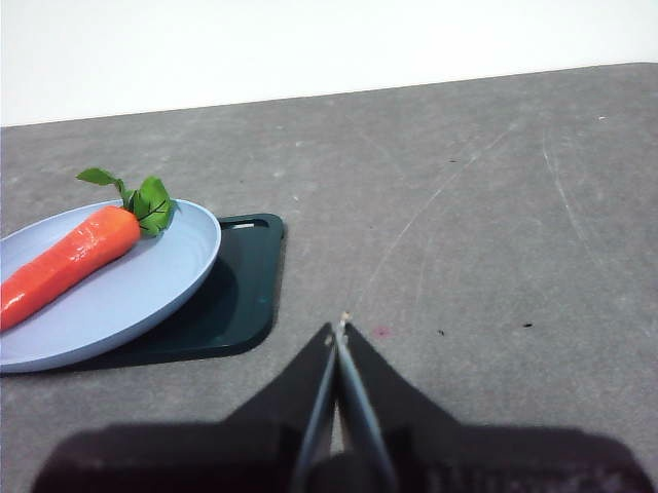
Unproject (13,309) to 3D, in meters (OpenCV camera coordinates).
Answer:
(-0.215, 0.043, 0.309)

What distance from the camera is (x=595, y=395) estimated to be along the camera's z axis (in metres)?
0.239

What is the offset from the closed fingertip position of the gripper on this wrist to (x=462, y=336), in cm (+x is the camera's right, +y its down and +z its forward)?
(7.5, 2.6, 15.9)

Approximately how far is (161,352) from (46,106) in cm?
65.0

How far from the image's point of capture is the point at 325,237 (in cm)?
39.1

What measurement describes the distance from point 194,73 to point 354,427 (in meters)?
0.728

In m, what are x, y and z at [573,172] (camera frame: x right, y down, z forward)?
(0.221, -0.069, 0.437)

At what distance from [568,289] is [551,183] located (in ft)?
0.499

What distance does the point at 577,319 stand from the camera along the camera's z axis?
28.3 cm

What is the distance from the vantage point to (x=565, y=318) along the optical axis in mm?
285

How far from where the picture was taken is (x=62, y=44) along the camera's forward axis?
69.7 centimetres

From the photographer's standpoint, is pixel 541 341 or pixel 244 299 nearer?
pixel 541 341

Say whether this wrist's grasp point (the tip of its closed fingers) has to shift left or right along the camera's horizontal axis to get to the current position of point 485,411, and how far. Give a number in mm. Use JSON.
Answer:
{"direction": "right", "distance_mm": 75}

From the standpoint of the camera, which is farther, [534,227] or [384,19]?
[384,19]

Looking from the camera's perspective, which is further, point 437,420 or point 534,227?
point 534,227

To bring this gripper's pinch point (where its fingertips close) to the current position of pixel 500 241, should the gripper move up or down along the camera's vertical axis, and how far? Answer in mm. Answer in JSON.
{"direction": "up", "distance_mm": 32}

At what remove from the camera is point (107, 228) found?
356mm

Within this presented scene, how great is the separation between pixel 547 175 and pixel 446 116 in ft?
0.646

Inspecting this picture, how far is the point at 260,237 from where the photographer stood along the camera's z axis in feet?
1.291

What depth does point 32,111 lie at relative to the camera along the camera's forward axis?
75.3 cm

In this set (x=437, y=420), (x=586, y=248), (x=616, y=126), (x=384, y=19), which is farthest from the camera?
(x=384, y=19)

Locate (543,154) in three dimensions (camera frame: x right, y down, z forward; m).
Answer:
(0.211, -0.093, 0.476)

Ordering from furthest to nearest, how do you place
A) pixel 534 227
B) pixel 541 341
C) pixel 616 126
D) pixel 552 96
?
pixel 552 96 > pixel 616 126 > pixel 534 227 > pixel 541 341

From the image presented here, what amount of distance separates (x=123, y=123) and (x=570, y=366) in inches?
27.20

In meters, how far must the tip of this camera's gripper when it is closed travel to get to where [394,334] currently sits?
0.173

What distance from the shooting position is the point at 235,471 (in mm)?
53

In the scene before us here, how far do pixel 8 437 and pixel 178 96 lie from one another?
597 millimetres
